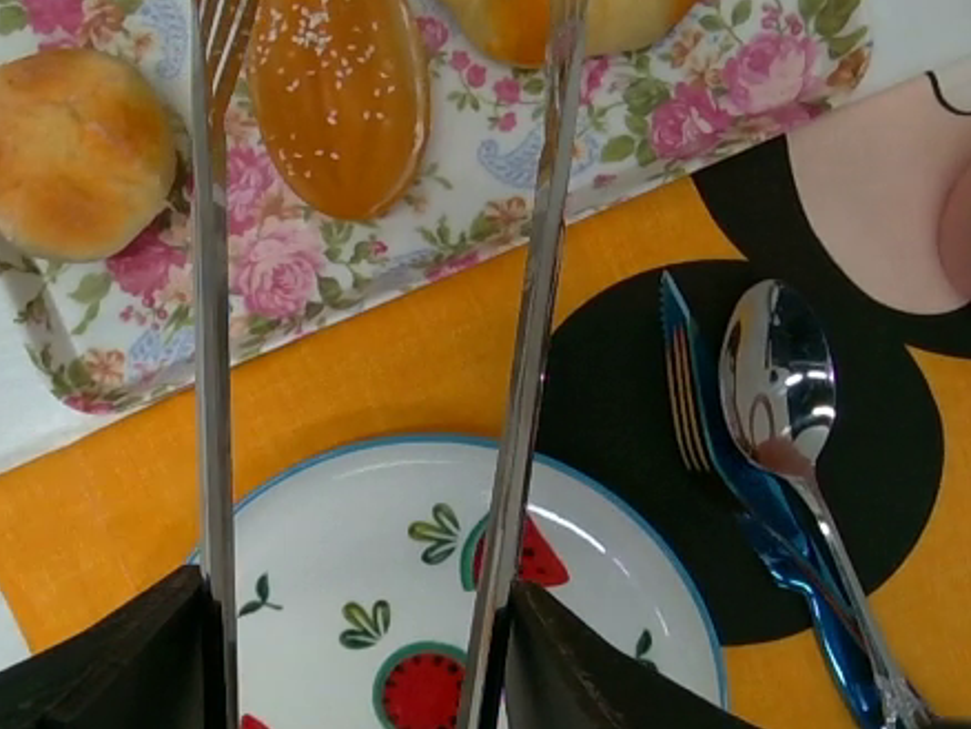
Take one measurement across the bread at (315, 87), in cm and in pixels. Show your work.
Physical span ≈ 5.4 cm
Edges: (249, 87), (428, 87)
Span in the image = 428 − 249 = 179 px
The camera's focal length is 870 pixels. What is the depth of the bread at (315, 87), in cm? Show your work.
Distance from the camera = focal length × physical span ÷ span in the image = 870 × 5.4 ÷ 179 = 26.2 cm
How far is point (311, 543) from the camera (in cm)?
30.6
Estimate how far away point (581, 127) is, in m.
0.290
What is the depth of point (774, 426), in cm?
28.5
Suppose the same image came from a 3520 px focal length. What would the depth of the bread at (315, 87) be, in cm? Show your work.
Distance from the camera = focal length × physical span ÷ span in the image = 3520 × 5.4 ÷ 179 = 106.2 cm
